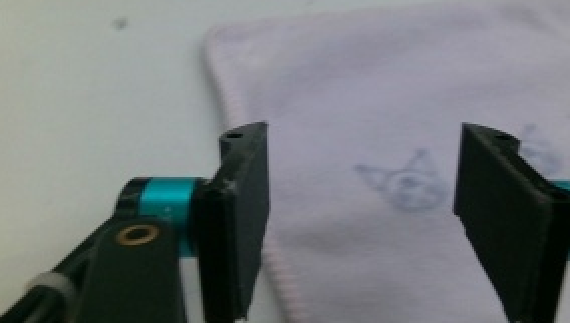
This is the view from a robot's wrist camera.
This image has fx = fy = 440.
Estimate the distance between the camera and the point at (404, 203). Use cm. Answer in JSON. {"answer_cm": 14.6}
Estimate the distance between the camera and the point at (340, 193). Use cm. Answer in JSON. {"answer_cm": 14.5}
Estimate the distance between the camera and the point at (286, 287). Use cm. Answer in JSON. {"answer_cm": 12.5}
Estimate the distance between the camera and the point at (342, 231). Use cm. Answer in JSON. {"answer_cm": 13.7}
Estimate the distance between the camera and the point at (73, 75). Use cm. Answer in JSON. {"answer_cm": 16.0}
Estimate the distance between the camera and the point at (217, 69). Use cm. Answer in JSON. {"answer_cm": 17.1}
